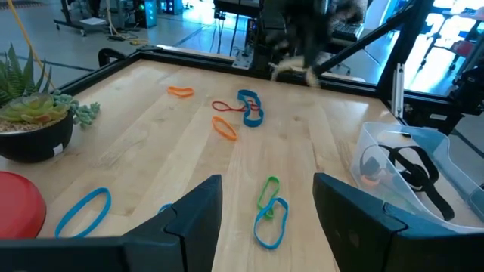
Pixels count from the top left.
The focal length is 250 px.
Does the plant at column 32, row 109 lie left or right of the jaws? left
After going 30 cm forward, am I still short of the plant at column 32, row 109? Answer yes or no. no
